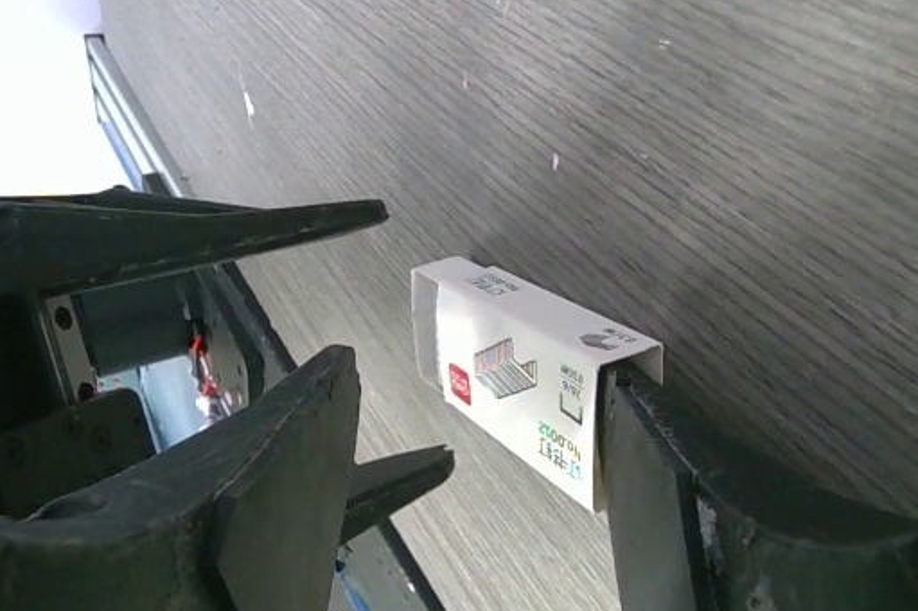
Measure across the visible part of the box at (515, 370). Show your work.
Physical span: about 3.2 cm
Edges: (489, 429), (551, 294)
Span in pixels = sqrt((551 - 489)^2 + (429 - 294)^2) = 149 px
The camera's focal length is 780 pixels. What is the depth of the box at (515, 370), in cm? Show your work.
Depth = focal length * physical span / span in pixels = 780 * 3.2 / 149 = 16.8 cm
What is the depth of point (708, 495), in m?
0.078
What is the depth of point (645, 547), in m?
0.098
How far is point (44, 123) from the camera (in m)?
0.645
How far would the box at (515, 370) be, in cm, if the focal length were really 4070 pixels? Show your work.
Depth = focal length * physical span / span in pixels = 4070 * 3.2 / 149 = 87.4 cm
